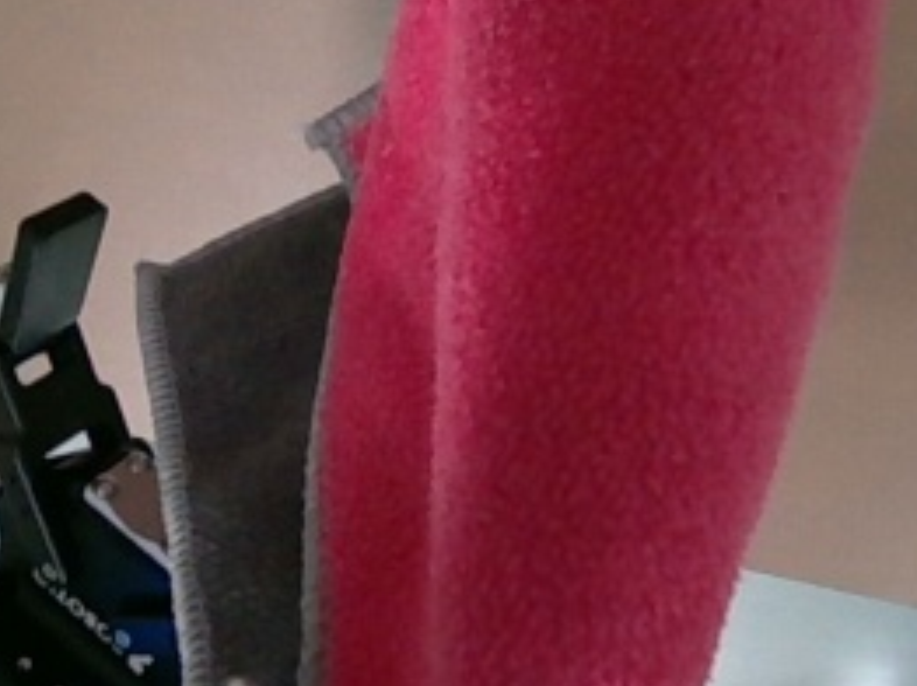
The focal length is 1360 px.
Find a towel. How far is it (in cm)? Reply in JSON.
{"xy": [635, 288], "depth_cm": 16.0}
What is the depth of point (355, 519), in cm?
17.3
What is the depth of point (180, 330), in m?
0.213
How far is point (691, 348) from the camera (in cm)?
15.9
